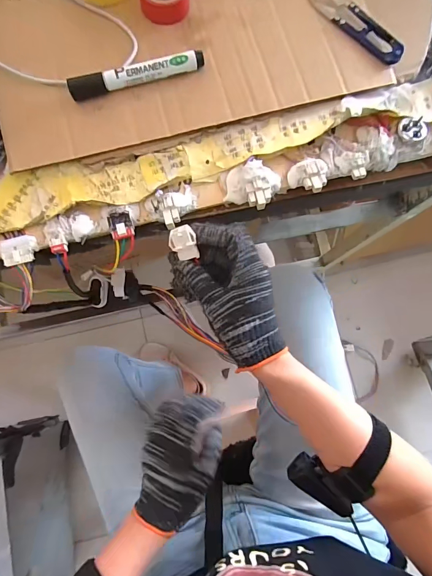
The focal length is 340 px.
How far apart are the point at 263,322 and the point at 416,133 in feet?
0.757

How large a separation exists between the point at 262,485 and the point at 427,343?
698 millimetres

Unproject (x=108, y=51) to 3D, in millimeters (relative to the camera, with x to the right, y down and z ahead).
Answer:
(-109, -237, 355)

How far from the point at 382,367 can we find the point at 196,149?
0.993 metres

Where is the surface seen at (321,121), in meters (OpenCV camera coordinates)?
(0.103, -0.163, 0.346)

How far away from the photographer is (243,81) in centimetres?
34.6

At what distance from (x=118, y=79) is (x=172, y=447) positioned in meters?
0.388

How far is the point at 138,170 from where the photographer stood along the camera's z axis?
33.9 centimetres

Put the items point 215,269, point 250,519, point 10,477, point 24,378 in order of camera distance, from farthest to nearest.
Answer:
1. point 24,378
2. point 10,477
3. point 250,519
4. point 215,269

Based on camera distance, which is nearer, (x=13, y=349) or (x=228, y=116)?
(x=228, y=116)

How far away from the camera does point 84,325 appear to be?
1041mm

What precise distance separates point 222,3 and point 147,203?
0.229 metres

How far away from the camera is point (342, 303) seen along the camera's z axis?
1129mm

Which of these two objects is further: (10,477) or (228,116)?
(10,477)

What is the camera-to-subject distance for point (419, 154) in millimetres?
346

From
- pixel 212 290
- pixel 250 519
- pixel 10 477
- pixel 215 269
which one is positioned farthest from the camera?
pixel 10 477

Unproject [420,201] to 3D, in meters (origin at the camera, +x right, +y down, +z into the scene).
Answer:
(0.294, -0.124, 0.503)

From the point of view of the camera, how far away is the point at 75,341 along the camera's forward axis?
1.040 metres

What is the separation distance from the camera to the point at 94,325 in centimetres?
105.1

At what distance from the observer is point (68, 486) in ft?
3.003

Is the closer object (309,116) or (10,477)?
(309,116)

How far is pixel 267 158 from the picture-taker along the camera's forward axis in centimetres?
34.2

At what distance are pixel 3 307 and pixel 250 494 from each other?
416 millimetres
